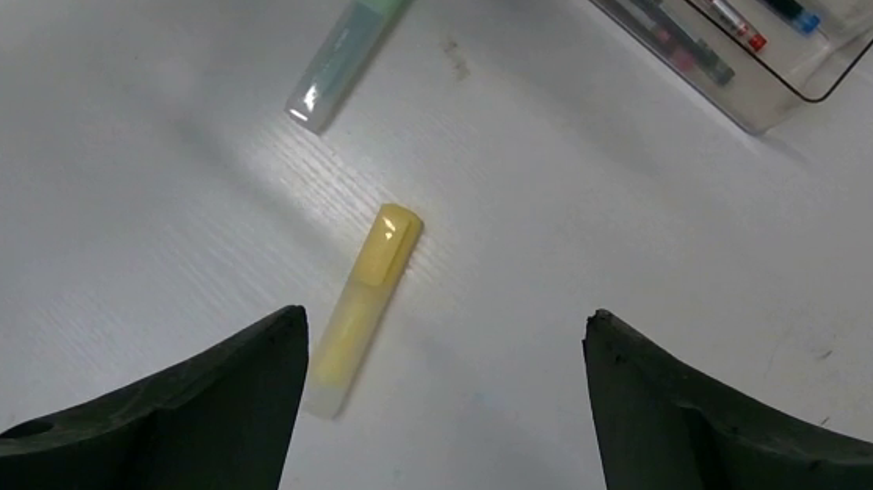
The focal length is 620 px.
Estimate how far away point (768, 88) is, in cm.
34.3
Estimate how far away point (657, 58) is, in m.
0.349
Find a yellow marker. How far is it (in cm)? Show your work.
Location: (364, 302)
Opposite edges: (312, 414), (405, 208)
Span in pixels = √((405 − 312)² + (414 − 208)²) = 226 px
Real span ≈ 11.9 cm
Distance from the camera = focal length × real span / span in pixels = 620 × 11.9 / 226 = 32.6 cm
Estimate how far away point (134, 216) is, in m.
0.338
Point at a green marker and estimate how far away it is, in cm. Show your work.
Location: (361, 33)
Opposite edges: (339, 19), (380, 47)
Span in pixels = √((380 − 339)² + (47 − 19)²) = 50 px
Real span ≈ 2.7 cm
Distance from the camera = focal length × real span / span in pixels = 620 × 2.7 / 50 = 33.5 cm
